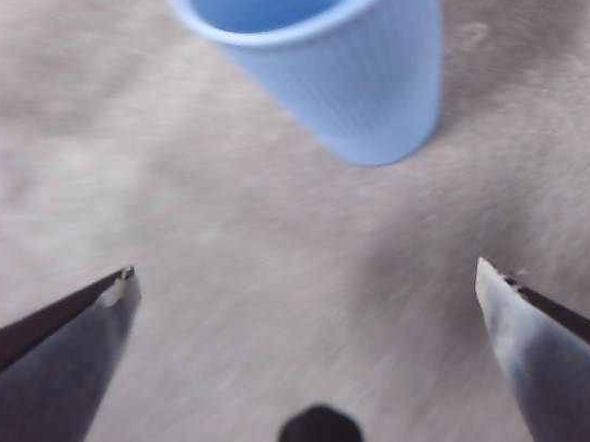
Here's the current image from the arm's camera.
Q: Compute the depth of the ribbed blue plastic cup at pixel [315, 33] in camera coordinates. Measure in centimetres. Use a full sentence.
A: Looking through the camera, the ribbed blue plastic cup at pixel [315, 33] is about 12.5 centimeters away.
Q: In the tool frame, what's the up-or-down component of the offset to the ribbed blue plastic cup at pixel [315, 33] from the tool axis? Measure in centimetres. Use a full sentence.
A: In the gripper frame, the vertical correction needed to align with the ribbed blue plastic cup at pixel [315, 33] is 6.3 centimeters up.
